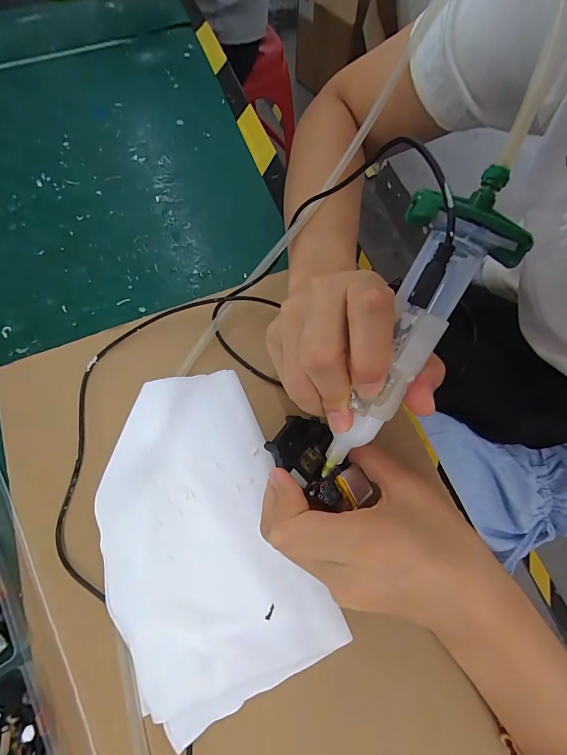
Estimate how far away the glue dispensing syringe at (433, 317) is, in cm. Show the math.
Edges: (523, 229), (321, 476)
Actual size ~ 14.2 cm
Size in pixels = sqrt((523 - 321)**2 + (476 - 229)**2) = 319 px
Focal length ~ 370 px
Distance = focal length * actual size / size in pixels = 370 * 14.2 / 319 = 16.5 cm
